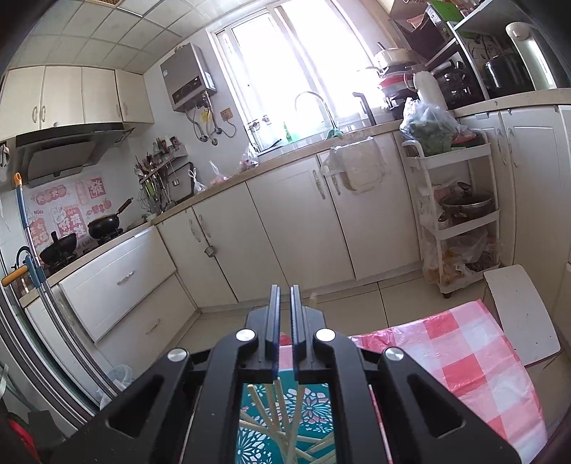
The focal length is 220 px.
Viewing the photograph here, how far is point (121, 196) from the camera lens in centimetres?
152.3

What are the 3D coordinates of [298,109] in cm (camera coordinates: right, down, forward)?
(9.8, -93.4, 138.0)

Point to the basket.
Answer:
[286, 421]

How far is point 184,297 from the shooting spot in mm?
1370

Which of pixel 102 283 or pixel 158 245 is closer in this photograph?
pixel 102 283

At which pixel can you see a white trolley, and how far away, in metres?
(460, 214), 0.642 metres

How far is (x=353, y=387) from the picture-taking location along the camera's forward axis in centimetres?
5.2

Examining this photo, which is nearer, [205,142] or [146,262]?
[146,262]

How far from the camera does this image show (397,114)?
1056mm

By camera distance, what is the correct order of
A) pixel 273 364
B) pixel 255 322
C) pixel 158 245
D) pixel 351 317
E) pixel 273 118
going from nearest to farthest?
pixel 273 364, pixel 255 322, pixel 351 317, pixel 158 245, pixel 273 118

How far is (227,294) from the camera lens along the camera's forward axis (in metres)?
1.343

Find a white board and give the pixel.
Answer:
[521, 314]

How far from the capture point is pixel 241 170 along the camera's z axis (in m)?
1.320

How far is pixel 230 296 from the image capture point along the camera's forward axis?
4.397ft

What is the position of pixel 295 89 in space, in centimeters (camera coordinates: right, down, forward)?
(7.3, -109.4, 133.7)

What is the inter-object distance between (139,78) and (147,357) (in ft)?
7.697

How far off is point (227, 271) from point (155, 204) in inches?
38.59

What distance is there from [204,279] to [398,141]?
1338 millimetres

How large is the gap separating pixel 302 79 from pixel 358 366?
1732 mm

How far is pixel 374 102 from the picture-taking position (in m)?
1.226
